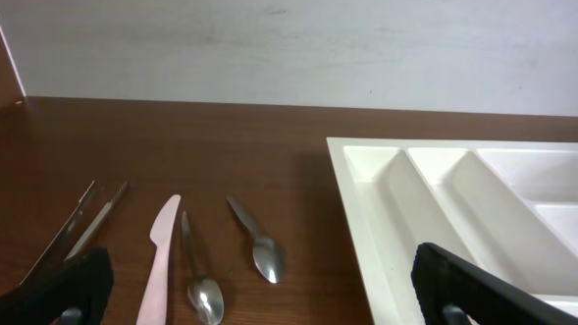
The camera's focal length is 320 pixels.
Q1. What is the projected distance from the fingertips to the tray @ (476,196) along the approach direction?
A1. 9.1 in

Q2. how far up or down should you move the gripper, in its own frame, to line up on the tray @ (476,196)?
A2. 5.4 in down

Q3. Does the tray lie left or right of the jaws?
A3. right

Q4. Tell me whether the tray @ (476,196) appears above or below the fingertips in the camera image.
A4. above

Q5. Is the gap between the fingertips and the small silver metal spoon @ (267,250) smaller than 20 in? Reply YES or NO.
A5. YES

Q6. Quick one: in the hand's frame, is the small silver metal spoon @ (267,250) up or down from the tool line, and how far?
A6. 5.4 in down

